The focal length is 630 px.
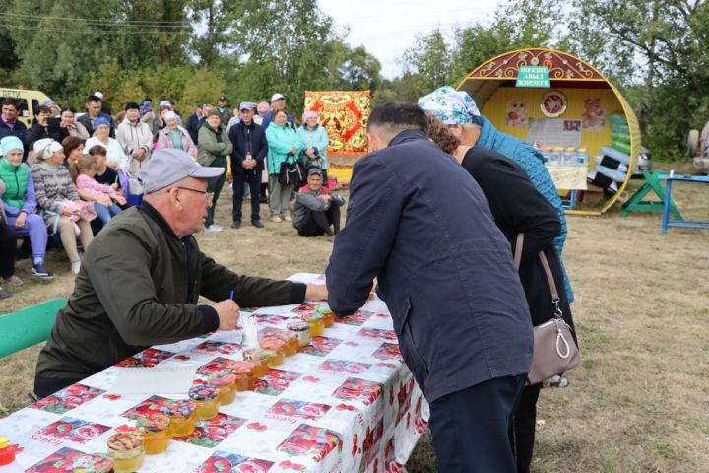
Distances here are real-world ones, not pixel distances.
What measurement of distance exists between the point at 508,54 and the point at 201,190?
981 centimetres

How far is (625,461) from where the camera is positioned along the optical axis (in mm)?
3312

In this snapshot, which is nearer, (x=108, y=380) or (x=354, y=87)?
(x=108, y=380)

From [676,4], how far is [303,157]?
13299mm

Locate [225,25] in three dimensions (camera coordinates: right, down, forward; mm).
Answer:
(-6766, -11037, 32938)

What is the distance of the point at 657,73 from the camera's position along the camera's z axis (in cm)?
1828

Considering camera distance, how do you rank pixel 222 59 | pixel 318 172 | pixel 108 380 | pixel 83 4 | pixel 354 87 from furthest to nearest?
pixel 354 87
pixel 222 59
pixel 83 4
pixel 318 172
pixel 108 380

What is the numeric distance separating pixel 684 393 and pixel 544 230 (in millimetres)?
2420

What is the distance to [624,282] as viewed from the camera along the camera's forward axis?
6918mm

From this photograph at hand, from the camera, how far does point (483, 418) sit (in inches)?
68.7

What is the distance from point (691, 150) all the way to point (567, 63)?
7.54 m

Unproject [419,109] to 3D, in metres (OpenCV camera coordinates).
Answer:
(0.21, -0.41, 2.06)

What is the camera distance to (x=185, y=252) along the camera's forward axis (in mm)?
2508

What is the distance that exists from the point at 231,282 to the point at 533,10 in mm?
18242

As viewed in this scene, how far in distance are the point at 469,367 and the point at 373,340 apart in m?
0.85

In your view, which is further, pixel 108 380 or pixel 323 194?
pixel 323 194

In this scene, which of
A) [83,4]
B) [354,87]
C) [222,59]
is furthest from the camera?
[354,87]

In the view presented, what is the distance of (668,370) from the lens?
14.8 feet

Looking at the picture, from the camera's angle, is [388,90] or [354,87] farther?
[354,87]

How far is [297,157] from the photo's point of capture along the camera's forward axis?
9.60m

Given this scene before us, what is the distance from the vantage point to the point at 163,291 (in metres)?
2.38

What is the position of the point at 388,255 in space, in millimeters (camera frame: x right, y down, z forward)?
(101, 57, 1872)

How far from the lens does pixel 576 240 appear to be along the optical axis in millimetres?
9180
